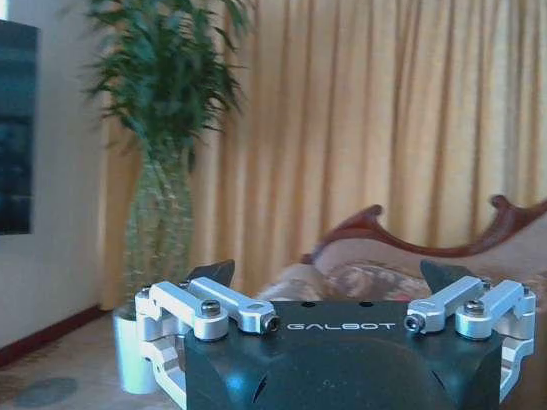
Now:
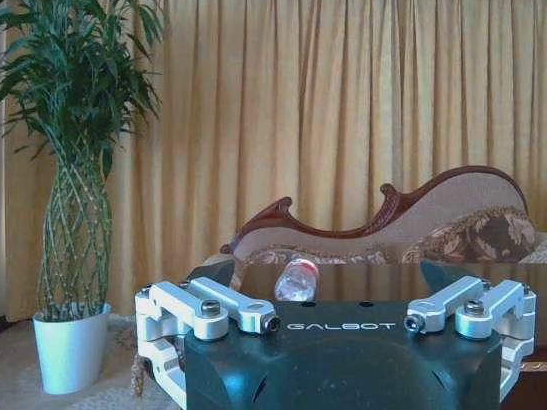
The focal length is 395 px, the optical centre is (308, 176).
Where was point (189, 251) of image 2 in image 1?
[270, 258]
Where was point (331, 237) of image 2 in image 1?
[427, 254]
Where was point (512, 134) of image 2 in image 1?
out of view
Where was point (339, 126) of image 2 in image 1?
[440, 126]
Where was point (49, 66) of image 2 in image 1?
[138, 61]
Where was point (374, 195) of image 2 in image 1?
[481, 208]
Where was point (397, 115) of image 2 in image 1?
[512, 114]
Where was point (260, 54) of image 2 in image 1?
[352, 47]
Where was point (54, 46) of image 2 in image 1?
[144, 41]
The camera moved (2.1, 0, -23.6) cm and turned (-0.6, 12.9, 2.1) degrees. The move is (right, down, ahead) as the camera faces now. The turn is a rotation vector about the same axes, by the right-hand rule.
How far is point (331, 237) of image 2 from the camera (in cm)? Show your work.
Same point in image 1: (427, 254)
Lens distortion: small
Corrected for the turn = (427, 254) rotated by (0.6, -12.9, -2.1) degrees = (337, 244)
Parallax in y = 244 - 237 = 7 px, too small to triangulate
Depth ≈ 211.2 cm
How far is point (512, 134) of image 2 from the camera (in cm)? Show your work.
Same point in image 1: out of view, so can't triangulate
Depth ≈ 277.7 cm
